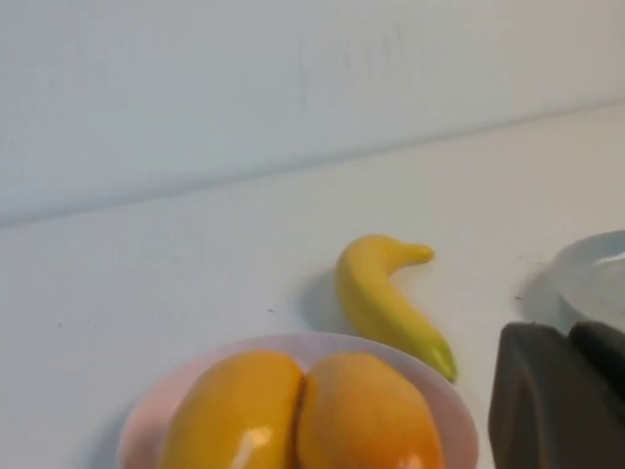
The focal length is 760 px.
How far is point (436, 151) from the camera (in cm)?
82.7
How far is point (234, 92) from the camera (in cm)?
77.6
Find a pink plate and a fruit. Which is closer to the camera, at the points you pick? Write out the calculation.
Pink plate: at (145, 426), depth ≈ 42.5 cm
Fruit: at (367, 436), depth ≈ 33.1 cm
Compare the depths: 33.1 < 42.5
Closer: fruit
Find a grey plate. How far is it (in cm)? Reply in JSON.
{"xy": [611, 275], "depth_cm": 53.6}
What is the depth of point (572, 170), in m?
0.731
